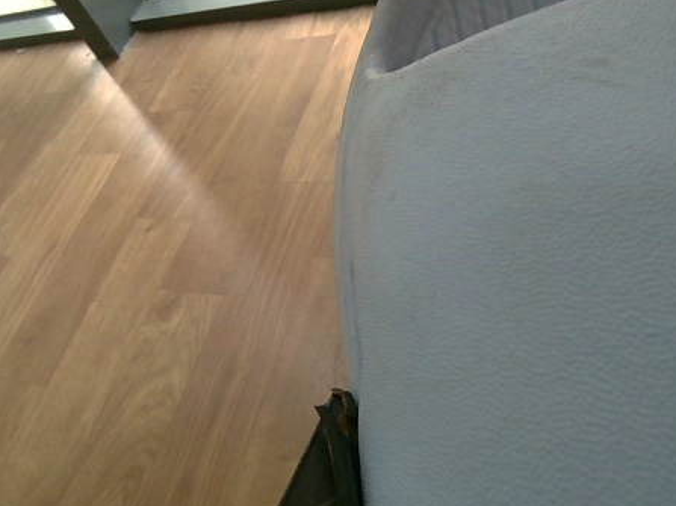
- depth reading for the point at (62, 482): 75cm.
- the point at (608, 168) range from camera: 7cm.
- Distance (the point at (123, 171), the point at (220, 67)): 29cm.
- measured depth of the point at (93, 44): 133cm.
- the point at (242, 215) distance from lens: 92cm.
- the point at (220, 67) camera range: 119cm.
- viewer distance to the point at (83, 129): 124cm.
